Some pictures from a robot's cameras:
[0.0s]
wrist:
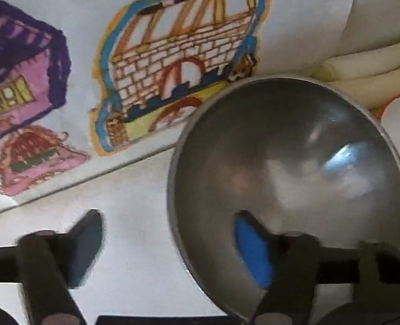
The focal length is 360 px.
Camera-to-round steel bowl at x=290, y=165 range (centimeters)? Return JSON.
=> {"estimate_cm": 18.3}
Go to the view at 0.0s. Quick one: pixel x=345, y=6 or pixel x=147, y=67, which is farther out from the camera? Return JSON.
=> {"estimate": "pixel x=345, y=6"}
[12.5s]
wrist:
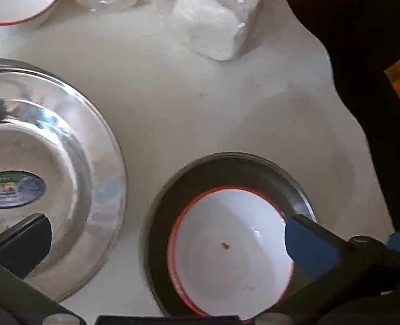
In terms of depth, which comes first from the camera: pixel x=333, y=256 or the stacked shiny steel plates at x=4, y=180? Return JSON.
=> {"estimate": "pixel x=333, y=256"}
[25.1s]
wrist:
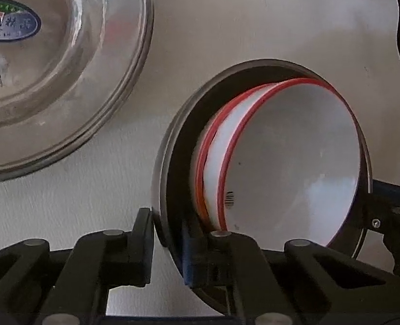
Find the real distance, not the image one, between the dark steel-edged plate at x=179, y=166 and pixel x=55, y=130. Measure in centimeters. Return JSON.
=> {"estimate_cm": 5.7}
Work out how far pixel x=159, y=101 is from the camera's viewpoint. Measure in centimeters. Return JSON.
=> {"estimate_cm": 19.4}
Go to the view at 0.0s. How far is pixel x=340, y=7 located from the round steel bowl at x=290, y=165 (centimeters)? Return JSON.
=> {"estimate_cm": 8.6}
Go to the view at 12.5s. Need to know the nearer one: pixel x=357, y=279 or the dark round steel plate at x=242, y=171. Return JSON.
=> {"estimate": "pixel x=357, y=279"}
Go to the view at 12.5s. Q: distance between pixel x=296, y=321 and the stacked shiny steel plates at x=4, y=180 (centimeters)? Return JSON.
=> {"estimate_cm": 21.0}
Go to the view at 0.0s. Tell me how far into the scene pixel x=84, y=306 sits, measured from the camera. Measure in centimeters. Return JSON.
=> {"estimate_cm": 16.8}
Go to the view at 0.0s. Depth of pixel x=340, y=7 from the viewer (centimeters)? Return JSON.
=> {"estimate_cm": 16.4}
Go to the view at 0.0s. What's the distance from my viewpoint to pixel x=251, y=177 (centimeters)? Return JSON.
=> {"estimate_cm": 17.6}
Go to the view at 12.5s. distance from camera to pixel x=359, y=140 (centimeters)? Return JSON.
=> {"estimate_cm": 35.2}
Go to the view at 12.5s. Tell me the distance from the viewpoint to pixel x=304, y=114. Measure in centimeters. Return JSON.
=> {"estimate_cm": 33.4}
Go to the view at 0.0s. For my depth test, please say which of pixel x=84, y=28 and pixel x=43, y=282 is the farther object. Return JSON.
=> {"estimate": "pixel x=84, y=28"}
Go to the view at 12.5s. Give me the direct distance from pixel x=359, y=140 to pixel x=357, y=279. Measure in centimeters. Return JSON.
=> {"estimate_cm": 30.9}
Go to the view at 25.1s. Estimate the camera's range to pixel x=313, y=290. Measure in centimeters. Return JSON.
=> {"estimate_cm": 7.8}
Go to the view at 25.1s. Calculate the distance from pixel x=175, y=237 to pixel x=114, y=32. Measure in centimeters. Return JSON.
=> {"estimate_cm": 9.9}
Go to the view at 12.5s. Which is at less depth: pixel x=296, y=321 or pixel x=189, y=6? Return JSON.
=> {"estimate": "pixel x=296, y=321"}
